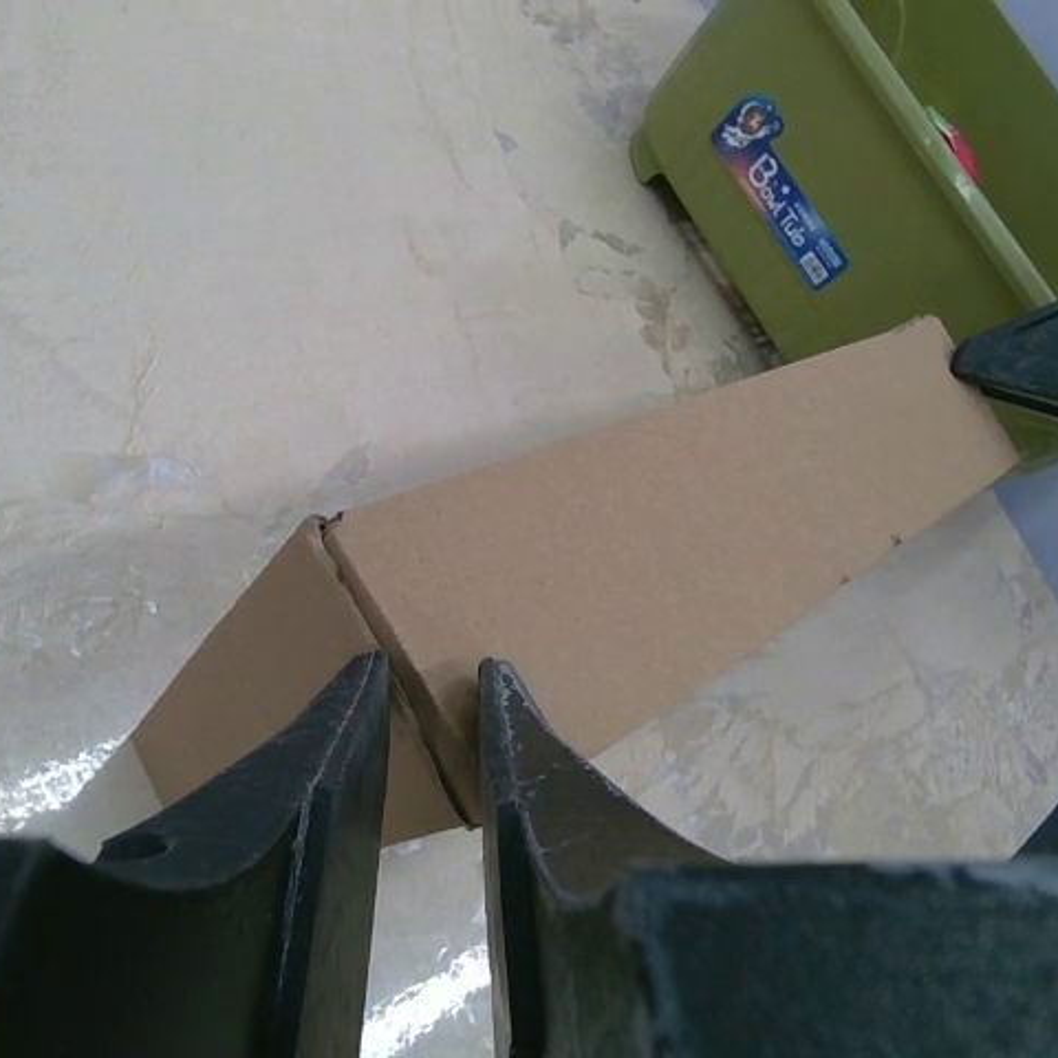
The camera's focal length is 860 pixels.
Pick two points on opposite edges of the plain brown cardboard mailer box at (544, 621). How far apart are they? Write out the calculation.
Physical size ≈ 29.9 cm
Edge pixels: (138, 754), (1005, 471)
Size in the image = √((1005 − 138)² + (754 − 471)²) = 912 px
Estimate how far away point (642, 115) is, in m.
0.633
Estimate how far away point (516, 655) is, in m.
0.160
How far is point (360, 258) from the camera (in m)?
0.433
